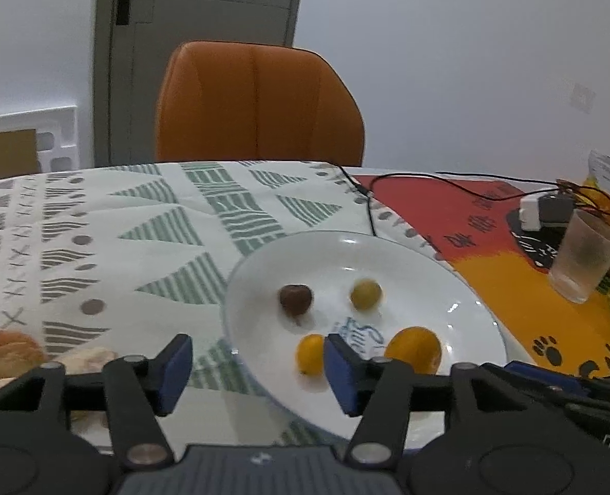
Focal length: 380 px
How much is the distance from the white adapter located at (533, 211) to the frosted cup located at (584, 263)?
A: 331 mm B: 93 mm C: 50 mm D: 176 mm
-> D
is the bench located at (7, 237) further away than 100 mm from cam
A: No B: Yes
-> B
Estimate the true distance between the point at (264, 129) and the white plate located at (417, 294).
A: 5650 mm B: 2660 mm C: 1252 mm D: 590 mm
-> D
